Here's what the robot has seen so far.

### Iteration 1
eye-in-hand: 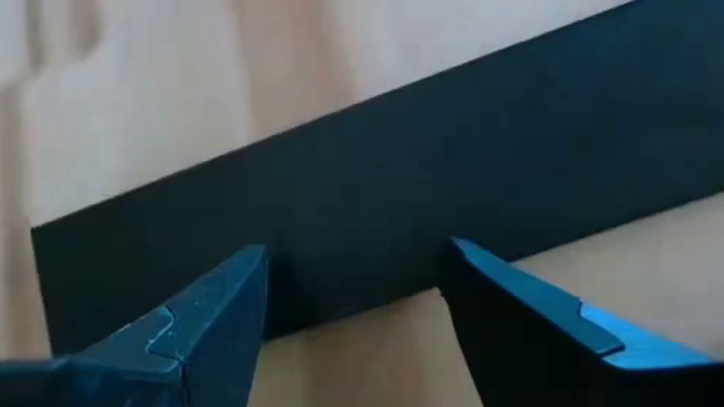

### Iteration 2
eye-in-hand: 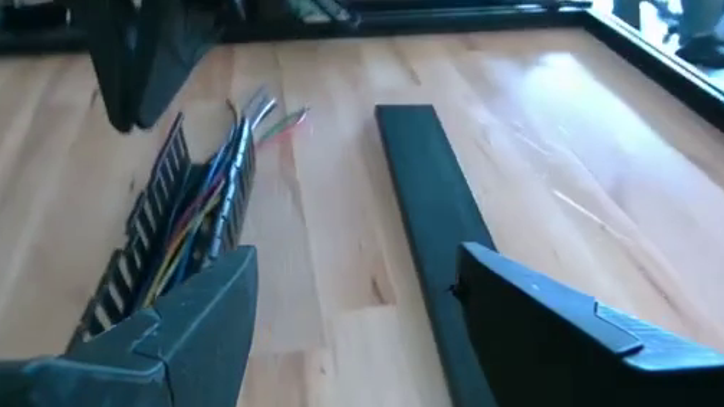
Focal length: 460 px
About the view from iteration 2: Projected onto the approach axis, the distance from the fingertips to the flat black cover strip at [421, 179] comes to 9 inches.
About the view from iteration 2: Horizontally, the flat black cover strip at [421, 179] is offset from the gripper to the right.
